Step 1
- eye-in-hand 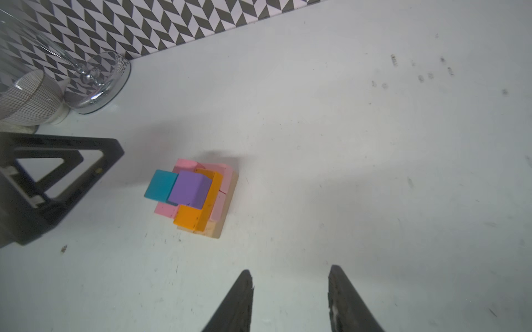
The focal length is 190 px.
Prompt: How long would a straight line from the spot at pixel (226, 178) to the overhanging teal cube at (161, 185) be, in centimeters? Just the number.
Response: 6.5

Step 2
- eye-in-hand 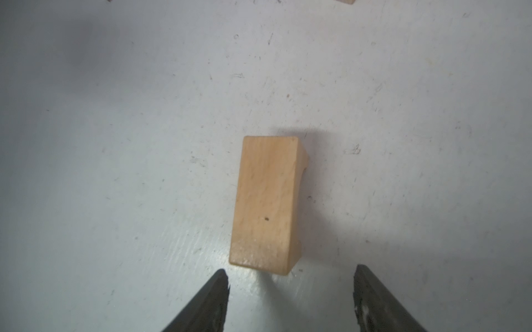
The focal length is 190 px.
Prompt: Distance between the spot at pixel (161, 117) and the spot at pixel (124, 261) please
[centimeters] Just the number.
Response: 10.3

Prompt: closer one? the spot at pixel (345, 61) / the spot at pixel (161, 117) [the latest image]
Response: spot at pixel (345, 61)

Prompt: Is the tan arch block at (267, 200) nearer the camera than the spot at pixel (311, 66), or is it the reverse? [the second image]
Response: tan arch block at (267, 200)

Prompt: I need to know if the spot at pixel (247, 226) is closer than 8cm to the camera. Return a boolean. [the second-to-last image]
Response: false

